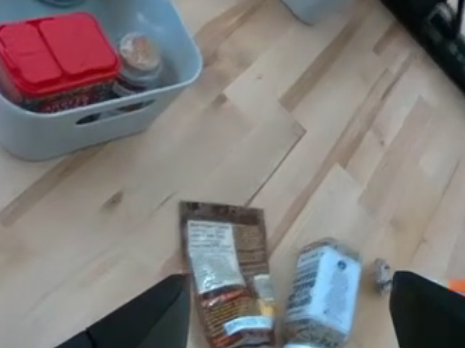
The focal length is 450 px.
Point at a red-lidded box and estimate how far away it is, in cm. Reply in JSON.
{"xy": [56, 60], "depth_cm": 26.1}
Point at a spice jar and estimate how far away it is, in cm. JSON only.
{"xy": [321, 305], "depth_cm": 35.2}
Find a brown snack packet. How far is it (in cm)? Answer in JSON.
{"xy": [222, 228], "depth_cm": 37.6}
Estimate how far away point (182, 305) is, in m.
0.095
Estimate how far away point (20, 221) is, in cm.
30.4
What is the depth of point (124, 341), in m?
0.071
